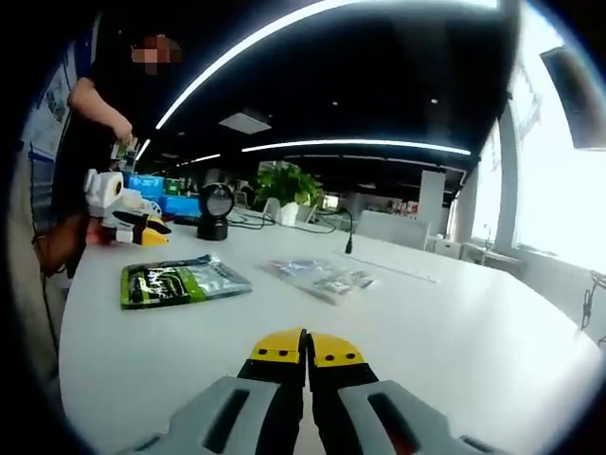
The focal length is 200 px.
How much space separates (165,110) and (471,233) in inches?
277.15

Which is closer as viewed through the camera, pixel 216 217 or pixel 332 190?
pixel 216 217

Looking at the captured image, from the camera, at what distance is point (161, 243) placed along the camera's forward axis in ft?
0.843

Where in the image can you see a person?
(90, 142)

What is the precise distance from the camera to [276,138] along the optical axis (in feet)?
15.077

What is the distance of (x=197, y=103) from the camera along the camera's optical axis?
297.1cm

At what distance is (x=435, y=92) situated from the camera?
1835mm

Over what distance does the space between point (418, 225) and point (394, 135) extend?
316.2 centimetres

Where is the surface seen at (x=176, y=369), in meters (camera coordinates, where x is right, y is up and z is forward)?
(-0.089, -0.087, 0.084)

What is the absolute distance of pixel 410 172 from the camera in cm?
489.1

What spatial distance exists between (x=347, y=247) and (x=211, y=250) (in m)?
0.353

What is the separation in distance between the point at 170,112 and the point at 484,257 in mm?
5519

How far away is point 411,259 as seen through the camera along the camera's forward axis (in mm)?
635

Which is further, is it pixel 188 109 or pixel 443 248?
pixel 188 109

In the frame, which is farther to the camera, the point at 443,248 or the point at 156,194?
the point at 443,248

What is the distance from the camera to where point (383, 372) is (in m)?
0.121

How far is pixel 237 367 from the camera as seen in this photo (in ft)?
0.348

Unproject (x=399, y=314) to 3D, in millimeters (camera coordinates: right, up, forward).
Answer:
(108, -103, 226)
